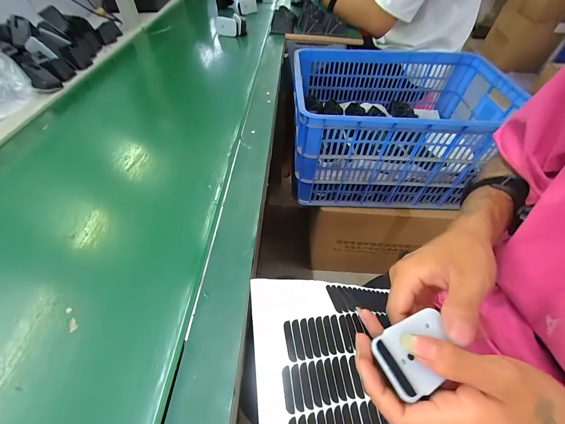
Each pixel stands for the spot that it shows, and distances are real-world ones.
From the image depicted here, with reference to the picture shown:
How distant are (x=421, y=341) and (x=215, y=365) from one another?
172 mm

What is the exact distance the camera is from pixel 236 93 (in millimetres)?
1144

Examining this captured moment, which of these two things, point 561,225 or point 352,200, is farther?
point 352,200

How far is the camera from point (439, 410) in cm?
16.6

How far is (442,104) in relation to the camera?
86.3 cm

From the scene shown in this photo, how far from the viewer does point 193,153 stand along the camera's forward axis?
1.633 meters

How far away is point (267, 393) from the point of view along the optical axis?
0.229 meters

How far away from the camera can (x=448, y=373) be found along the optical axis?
17.4cm

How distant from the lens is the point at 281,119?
3.674ft

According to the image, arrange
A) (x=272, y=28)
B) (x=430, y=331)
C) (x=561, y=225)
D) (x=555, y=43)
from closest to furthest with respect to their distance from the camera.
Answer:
(x=430, y=331)
(x=561, y=225)
(x=272, y=28)
(x=555, y=43)

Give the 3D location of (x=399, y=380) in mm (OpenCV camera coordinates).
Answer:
(83, 120, 179)

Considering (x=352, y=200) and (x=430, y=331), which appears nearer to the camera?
(x=430, y=331)

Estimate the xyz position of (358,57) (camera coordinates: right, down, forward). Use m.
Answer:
(0.235, -0.475, 0.775)

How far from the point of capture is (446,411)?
6.49 inches

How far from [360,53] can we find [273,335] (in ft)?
2.753

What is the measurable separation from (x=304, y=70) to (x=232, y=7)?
0.544 m

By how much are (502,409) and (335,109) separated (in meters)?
0.825

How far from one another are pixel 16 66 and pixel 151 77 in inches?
23.41

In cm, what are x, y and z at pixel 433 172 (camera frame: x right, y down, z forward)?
(40.5, -10.5, 67.6)

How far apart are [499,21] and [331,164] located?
2431 millimetres

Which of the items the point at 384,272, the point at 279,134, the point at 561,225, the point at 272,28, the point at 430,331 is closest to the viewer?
the point at 430,331

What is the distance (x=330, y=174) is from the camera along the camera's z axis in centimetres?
68.7
